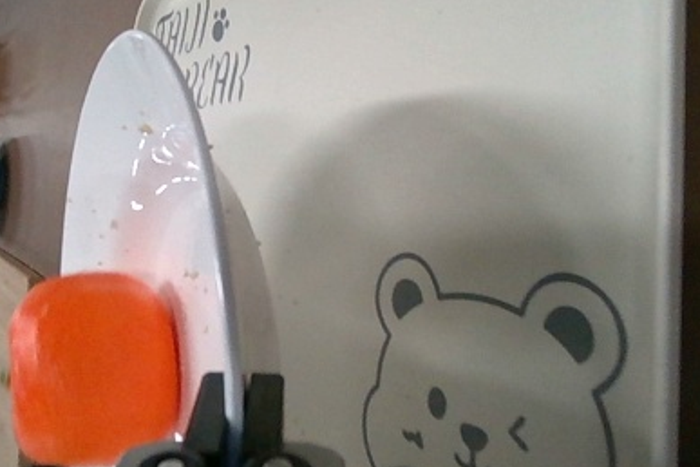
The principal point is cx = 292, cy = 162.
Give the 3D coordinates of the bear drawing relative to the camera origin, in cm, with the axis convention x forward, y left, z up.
(23.1, -6.3, -8.0)
